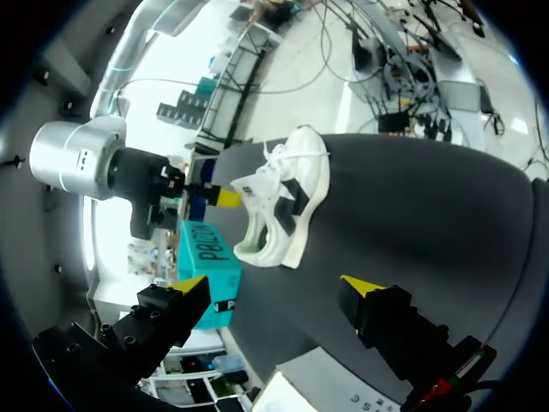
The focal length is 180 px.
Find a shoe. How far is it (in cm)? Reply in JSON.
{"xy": [286, 189], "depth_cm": 31.6}
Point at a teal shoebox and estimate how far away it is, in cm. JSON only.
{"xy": [204, 253], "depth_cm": 55.2}
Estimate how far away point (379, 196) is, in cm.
23.9
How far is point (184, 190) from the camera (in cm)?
21.6
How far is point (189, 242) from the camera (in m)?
0.59
